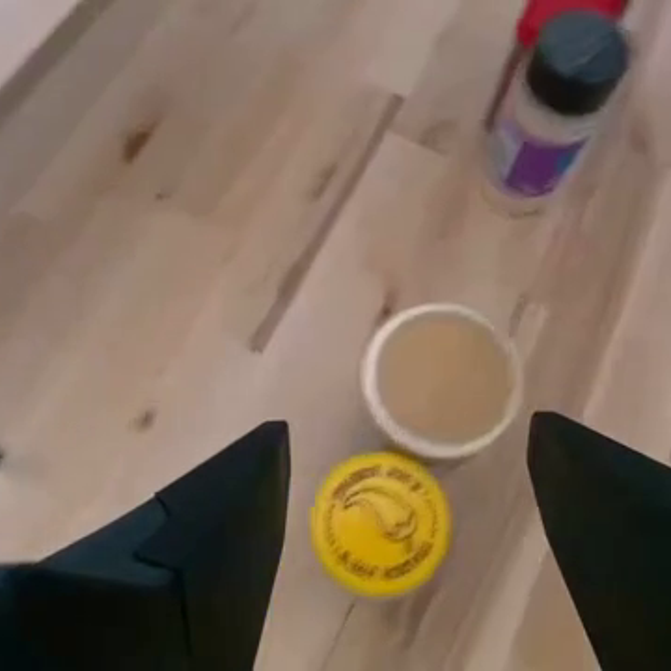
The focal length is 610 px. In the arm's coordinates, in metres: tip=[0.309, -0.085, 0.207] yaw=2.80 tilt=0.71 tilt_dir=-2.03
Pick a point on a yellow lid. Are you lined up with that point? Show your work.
Yellow lid: pixel (381, 528)
Spot straight below the gripper: (352, 502)
Offset right in the picture ~ 0.009 m
Offset up in the picture ~ -0.008 m
Picture right, in the arm's axes = (cos(yaw), sin(yaw)) = (cos(2.80), sin(2.80)) = (-0.942, 0.335)
Picture up, in the arm's axes = (-sin(yaw), cos(yaw)) = (-0.335, -0.942)
Move = offset right * picture right + offset up * picture up = 0.009 * (-0.942, 0.335) + (-0.008) * (-0.335, -0.942) = (-0.006, 0.011) m
New position = tip + move = (0.309, -0.085) + (-0.006, 0.011) = (0.303, -0.074) m
Distance to move = sqrt((-0.006)**2 + 0.011**2) = 0.013 m
Lined up (within 0.02 m)? 0.013 < 0.02, so yes
